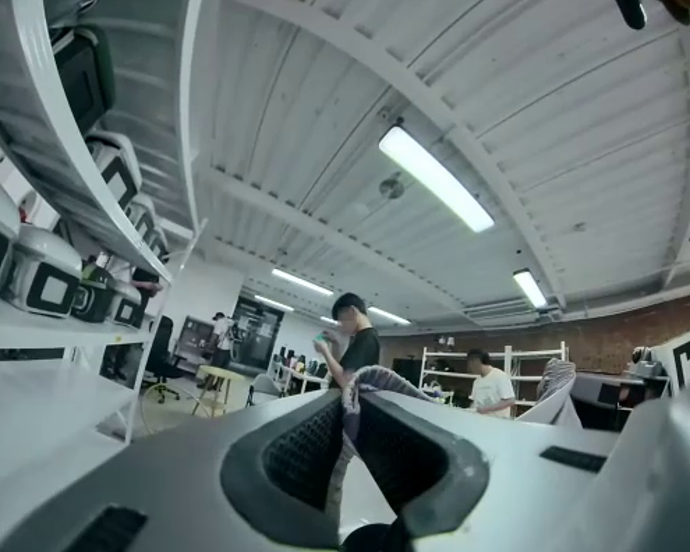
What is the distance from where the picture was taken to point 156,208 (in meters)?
1.226

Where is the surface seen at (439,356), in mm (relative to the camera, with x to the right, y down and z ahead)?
(2206, 1851, 4434)

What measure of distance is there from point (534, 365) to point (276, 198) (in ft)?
17.230

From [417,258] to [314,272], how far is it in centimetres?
214.3

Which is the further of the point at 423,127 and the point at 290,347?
the point at 290,347

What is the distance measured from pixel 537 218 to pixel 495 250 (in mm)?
718

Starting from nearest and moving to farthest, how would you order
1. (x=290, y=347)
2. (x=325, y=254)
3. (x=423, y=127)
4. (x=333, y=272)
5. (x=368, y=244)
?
(x=423, y=127) < (x=368, y=244) < (x=325, y=254) < (x=333, y=272) < (x=290, y=347)

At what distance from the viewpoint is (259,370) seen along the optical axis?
480.3 cm

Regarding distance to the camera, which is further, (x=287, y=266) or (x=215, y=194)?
(x=287, y=266)

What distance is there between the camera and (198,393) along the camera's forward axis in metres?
2.934

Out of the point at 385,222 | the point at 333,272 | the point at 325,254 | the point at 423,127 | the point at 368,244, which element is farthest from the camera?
the point at 333,272

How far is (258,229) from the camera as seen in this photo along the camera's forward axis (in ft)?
10.830

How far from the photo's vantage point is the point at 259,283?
5014 millimetres

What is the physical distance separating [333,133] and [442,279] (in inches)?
112.92

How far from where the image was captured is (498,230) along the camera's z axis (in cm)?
209.2

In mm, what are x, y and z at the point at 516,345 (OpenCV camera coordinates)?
(3504, 1372, 3451)

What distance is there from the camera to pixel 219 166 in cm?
218.4

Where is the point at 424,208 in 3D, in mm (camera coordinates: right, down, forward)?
(857, -740, 2157)

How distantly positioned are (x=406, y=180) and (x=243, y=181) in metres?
1.907

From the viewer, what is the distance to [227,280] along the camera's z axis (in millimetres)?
4747

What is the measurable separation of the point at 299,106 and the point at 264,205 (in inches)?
50.78

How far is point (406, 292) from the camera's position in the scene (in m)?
4.167

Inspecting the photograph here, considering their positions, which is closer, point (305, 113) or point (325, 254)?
point (305, 113)
